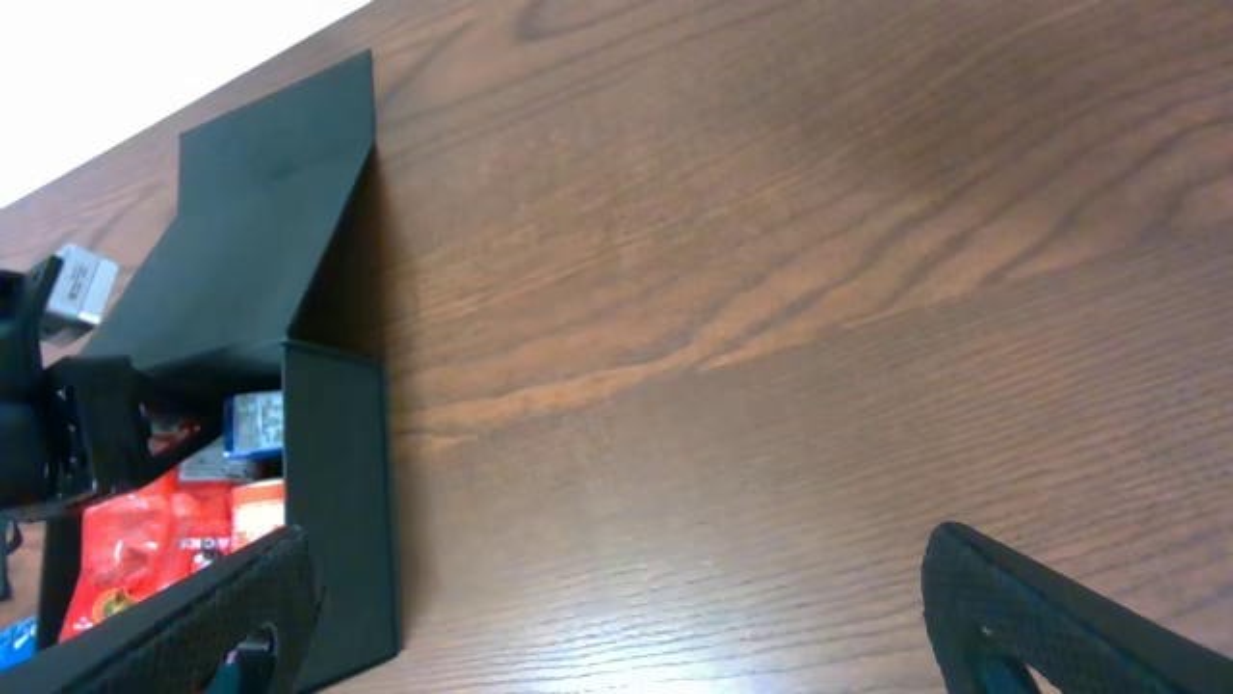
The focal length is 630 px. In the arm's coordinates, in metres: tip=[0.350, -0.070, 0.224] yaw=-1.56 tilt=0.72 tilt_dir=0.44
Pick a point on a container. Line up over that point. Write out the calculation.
Container: at (345, 480)
Where the gripper would land: (777, 509)
Gap right in the image ≈ -0.238 m
Gap up in the image ≈ 0.013 m
Image right, in the arm's axes = (cos(yaw), sin(yaw)) = (cos(-1.56), sin(-1.56)) = (0.011, -1.000)
Image up, in the arm's axes = (-sin(yaw), cos(yaw)) = (1.000, 0.011)
Move = gap right × image right + gap up × image up = -0.238 × (0.011, -1.000) + 0.013 × (1.000, 0.011) = (0.010, 0.238) m
Goal = tip + move = (0.350, -0.070) + (0.010, 0.238) = (0.360, 0.168) m
Length of the move = √(0.010² + 0.238²) = 0.238 m
Already lined up (within 0.02 m)? 0.238 ≥ 0.02, so no
